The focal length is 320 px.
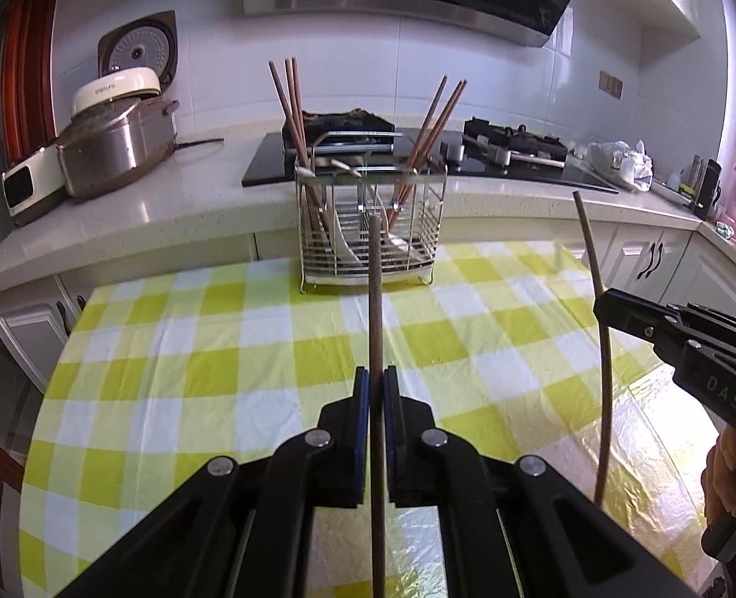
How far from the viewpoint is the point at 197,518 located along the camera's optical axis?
0.160ft

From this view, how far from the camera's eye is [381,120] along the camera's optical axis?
538 millimetres

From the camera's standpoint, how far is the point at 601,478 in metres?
0.123

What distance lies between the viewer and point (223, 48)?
0.603 meters

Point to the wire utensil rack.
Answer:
(412, 271)

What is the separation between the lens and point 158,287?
376 mm

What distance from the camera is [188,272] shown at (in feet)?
1.328

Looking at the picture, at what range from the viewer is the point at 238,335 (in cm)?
31.8

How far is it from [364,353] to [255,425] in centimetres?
12.6

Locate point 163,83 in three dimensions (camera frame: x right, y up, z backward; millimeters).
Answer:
(-561, 582, -568)

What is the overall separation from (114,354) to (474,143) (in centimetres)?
84.9

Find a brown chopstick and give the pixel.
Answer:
(375, 296)

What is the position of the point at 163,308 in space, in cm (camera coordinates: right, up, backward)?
(-26.3, -1.2, -34.6)

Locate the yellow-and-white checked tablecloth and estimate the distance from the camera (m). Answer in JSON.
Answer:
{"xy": [199, 372], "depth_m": 0.276}

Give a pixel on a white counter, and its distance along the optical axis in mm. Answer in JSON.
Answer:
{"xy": [173, 193], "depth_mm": 408}

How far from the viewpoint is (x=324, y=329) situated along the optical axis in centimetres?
33.0

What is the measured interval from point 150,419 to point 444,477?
0.925 feet

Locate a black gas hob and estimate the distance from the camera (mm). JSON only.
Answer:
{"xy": [506, 152], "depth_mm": 492}

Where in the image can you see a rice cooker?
(117, 137)

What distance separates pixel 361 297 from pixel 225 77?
796 mm

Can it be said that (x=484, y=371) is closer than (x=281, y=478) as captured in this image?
No

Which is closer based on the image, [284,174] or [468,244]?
[284,174]

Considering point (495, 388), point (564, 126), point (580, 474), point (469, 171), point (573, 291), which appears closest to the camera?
point (580, 474)
